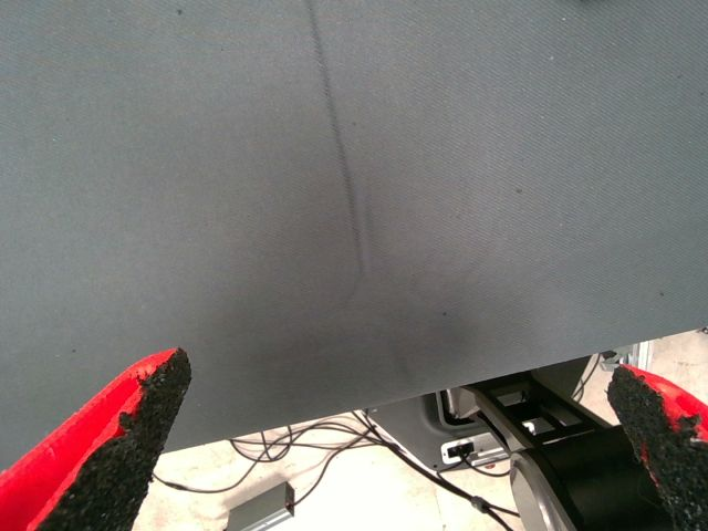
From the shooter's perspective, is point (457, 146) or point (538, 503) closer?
point (457, 146)

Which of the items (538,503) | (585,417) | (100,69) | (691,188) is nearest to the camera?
(100,69)

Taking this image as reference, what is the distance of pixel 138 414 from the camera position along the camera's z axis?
75 mm

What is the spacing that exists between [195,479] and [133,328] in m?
1.182

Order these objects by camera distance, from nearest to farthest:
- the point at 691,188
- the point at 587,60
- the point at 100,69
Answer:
the point at 100,69, the point at 587,60, the point at 691,188

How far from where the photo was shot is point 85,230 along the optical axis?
0.516 ft

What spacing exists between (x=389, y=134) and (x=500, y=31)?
2.11 inches

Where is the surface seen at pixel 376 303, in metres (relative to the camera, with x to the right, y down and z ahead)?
(0.006, 0.014, 0.180)

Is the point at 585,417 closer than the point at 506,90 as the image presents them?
No

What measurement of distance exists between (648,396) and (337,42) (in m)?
0.138

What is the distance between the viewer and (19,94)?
14.1 centimetres

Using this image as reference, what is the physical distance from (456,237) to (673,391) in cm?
10.4

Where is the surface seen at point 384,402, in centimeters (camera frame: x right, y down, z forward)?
(1.0, 6.0, 19.6)

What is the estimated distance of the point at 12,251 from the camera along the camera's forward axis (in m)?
0.156

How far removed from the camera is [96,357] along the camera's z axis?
0.173 metres

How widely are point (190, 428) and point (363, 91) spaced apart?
0.515 feet

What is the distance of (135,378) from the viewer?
0.263ft

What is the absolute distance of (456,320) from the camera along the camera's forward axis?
0.188m

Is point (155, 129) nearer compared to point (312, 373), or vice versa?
point (155, 129)

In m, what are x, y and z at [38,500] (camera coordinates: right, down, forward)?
(-0.046, 0.033, 0.060)

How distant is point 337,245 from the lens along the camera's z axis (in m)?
0.171

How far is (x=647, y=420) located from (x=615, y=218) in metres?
0.125

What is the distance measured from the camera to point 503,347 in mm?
195
